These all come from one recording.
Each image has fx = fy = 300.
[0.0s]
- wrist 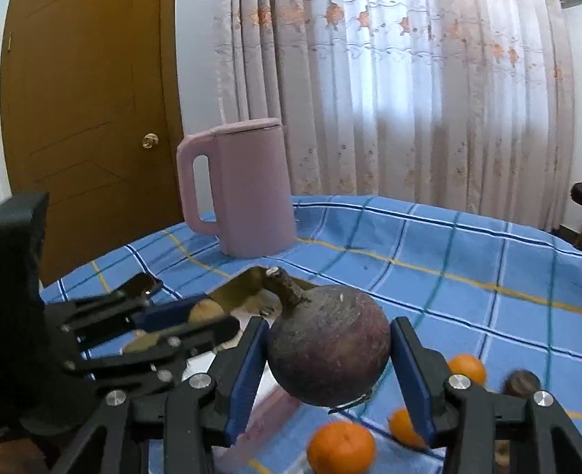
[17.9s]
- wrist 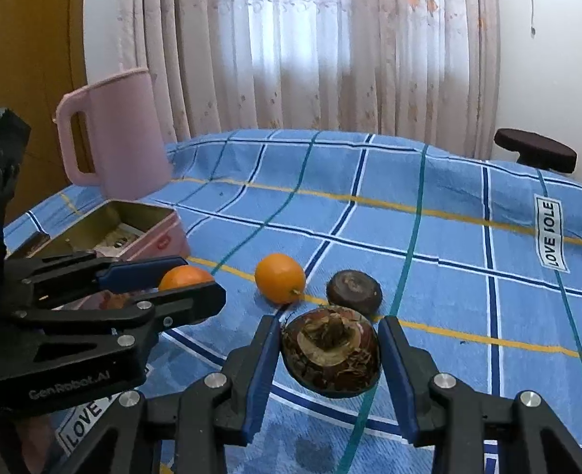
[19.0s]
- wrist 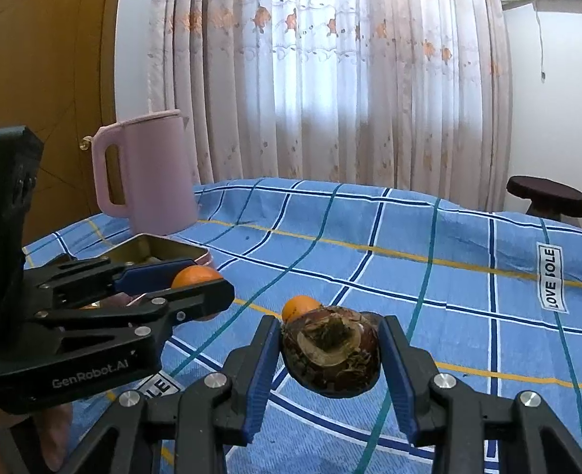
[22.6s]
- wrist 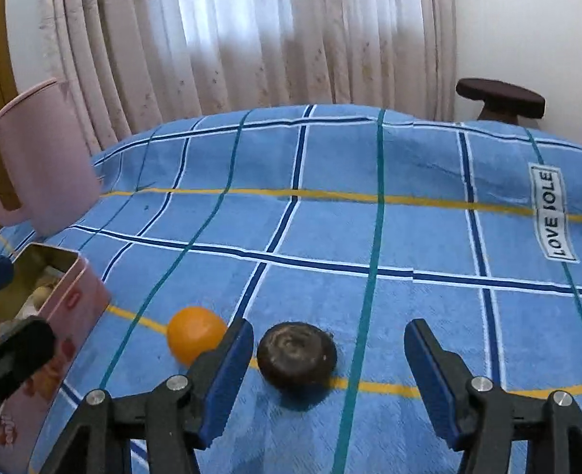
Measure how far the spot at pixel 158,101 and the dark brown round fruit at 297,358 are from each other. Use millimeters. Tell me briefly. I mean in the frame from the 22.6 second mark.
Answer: Close to 1049 millimeters.
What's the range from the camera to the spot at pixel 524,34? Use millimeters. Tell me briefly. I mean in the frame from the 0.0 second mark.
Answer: That's 1085 millimeters.
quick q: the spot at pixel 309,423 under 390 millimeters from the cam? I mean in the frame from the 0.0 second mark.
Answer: yes
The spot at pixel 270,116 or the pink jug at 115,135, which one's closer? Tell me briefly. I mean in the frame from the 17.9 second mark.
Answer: It's the pink jug at 115,135.
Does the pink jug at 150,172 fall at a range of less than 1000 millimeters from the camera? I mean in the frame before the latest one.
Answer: yes
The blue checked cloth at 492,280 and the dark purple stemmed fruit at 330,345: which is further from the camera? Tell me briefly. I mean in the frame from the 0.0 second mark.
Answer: It would be the blue checked cloth.
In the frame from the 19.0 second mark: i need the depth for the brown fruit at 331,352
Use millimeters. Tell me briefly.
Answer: 104 millimeters from the camera.
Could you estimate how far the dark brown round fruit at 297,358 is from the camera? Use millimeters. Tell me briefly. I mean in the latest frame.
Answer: It's about 131 millimeters away.
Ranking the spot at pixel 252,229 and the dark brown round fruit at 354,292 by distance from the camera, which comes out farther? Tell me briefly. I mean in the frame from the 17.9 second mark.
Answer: the spot at pixel 252,229
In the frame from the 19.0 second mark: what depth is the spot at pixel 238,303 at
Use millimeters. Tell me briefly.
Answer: Its depth is about 292 millimeters.
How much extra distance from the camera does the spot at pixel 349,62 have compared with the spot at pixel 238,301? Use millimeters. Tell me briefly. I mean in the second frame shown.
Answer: 991 millimeters more distance.
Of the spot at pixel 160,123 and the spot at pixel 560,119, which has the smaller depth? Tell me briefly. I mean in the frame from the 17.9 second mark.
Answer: The spot at pixel 160,123 is the nearer one.
